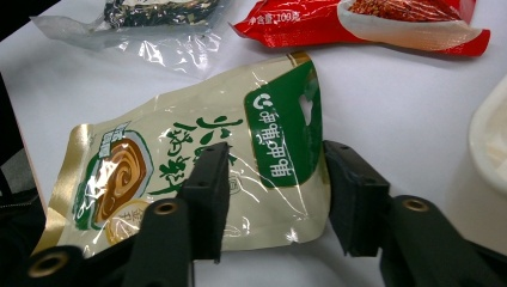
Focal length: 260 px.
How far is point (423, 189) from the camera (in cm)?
11.1
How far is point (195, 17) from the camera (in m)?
0.23
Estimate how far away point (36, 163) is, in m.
0.21
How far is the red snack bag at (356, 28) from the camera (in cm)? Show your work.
Physical size ≈ 13.7 cm
Endpoints: (234, 28), (472, 28)
Size in the image = 472 − 234 = 238 px
Depth = focal length × physical size ÷ size in the image = 260 × 13.7 ÷ 238 = 15.0 cm
